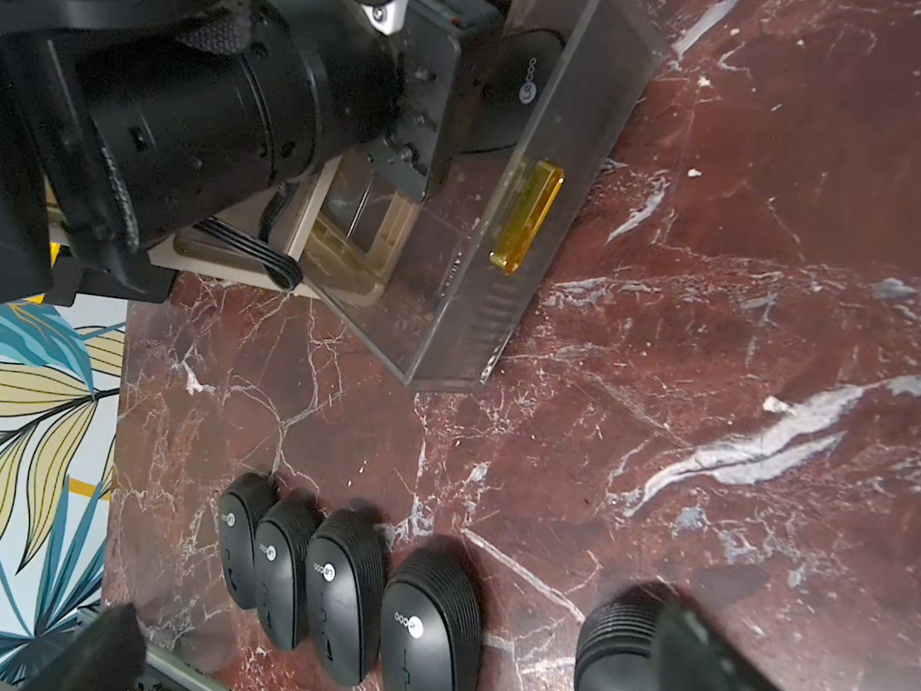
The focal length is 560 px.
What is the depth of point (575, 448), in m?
0.281
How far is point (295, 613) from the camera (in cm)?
39.4
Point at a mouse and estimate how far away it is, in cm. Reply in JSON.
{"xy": [431, 647], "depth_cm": 29.4}
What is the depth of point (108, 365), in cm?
83.6
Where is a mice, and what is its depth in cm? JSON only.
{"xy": [286, 525], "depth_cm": 40.3}
